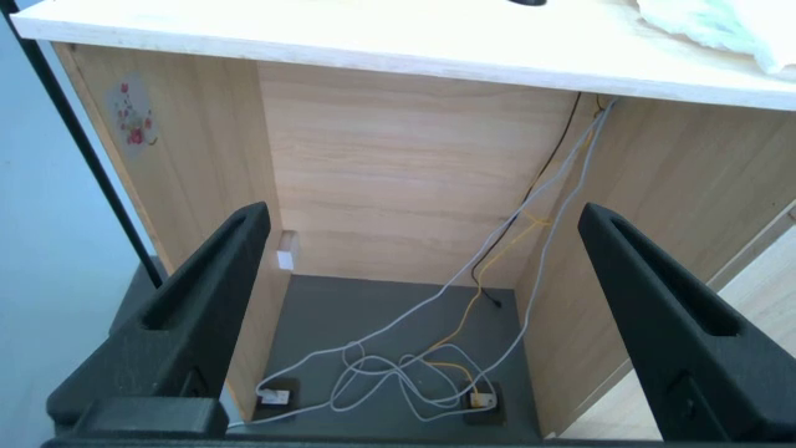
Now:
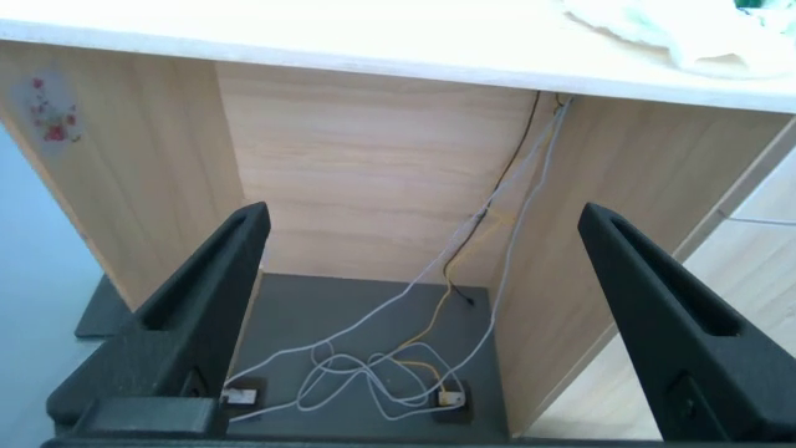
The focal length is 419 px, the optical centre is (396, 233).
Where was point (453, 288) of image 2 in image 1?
[482, 290]
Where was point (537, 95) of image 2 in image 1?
[578, 97]
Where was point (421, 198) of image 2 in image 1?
[454, 200]
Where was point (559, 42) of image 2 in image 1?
[643, 49]
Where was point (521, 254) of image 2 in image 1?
[555, 256]
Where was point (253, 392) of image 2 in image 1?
[286, 393]
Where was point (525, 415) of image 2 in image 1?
[561, 416]
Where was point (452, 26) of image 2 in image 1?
[537, 33]
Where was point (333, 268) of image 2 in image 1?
[362, 269]
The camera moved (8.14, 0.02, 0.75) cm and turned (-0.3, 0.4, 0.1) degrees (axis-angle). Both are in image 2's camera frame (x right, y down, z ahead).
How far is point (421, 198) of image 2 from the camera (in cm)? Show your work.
Match in image 1: (454, 200)
Lens distortion: small
Corrected for the turn = (454, 200) rotated by (0.3, -0.4, -0.1) degrees = (451, 198)
Disparity in x = 451 - 421 = 30 px
Pixels from centre = 451 - 396 = 55 px
Depth = (focal length * move right - pixels from centre * move ahead) / disparity = (419 * 8.14 - 55 * 0.75) / 30 = (3410.66 - 41.25) / 30 = 3369.41 / 30 = 112.3 cm
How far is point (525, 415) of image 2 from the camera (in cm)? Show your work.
Match in image 1: (561, 416)
Lens distortion: small
Corrected for the turn = (561, 416) rotated by (0.3, -0.4, -0.1) degrees = (558, 413)
Disparity in x = 558 - 525 = 33 px
Pixels from centre = 558 - 396 = 162 px
Depth = (focal length * move right - pixels from centre * move ahead) / disparity = (419 * 8.14 - 162 * 0.75) / 33 = (3410.66 - 121.5) / 33 = 3289.16 / 33 = 99.7 cm
